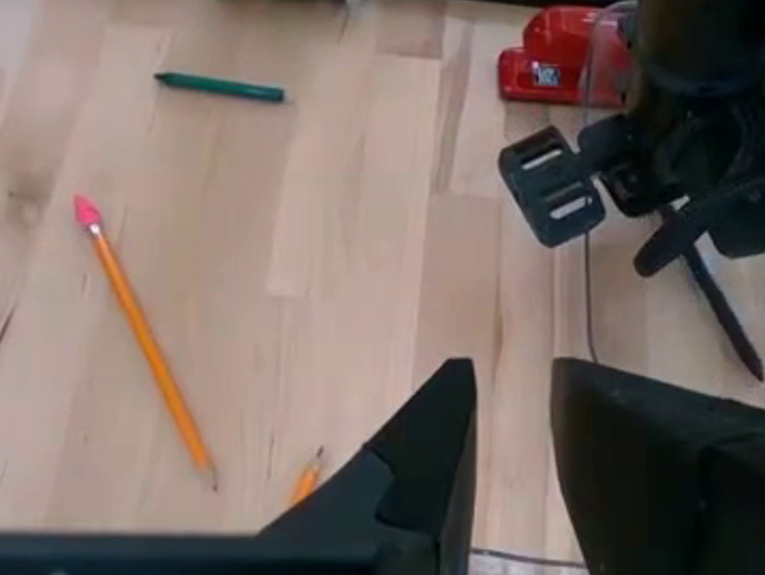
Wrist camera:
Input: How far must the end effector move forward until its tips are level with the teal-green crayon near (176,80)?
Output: About 38.8 centimetres, forward only.
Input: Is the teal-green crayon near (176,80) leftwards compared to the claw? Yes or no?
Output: Yes.
